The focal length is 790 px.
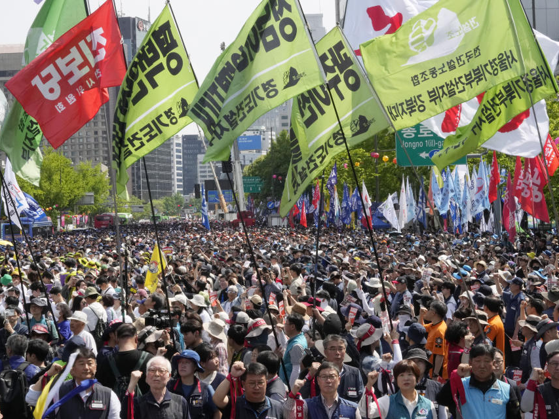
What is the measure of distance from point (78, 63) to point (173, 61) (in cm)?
126

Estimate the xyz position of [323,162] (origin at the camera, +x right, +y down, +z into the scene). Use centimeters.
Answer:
(45, -49, 814)

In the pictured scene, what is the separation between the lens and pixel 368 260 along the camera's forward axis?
1992cm

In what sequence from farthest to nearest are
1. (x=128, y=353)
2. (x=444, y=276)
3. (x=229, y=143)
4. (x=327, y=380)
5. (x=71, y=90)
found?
(x=444, y=276) > (x=71, y=90) > (x=229, y=143) > (x=128, y=353) > (x=327, y=380)

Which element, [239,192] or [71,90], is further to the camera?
[239,192]

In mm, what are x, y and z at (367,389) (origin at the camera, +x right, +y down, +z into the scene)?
(632, 1286, 5640)

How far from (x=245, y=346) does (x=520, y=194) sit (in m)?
12.8

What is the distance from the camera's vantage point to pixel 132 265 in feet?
70.7

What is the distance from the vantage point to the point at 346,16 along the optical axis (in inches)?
544

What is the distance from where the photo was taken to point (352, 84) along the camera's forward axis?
28.1ft

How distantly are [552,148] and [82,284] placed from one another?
1129 cm

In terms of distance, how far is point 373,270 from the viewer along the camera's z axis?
15.4 metres

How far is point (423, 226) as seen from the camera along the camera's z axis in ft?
181

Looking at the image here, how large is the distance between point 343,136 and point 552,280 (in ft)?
24.6

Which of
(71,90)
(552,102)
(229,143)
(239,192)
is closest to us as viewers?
(229,143)

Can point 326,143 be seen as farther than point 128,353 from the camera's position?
Yes

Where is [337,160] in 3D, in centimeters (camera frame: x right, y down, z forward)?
(370, -310, 5004)

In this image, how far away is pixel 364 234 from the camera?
3930 centimetres

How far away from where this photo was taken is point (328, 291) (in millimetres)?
11938

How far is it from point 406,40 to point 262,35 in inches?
66.5

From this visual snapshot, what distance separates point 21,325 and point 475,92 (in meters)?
5.83

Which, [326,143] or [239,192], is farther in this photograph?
[239,192]

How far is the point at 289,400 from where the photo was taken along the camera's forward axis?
18.6ft
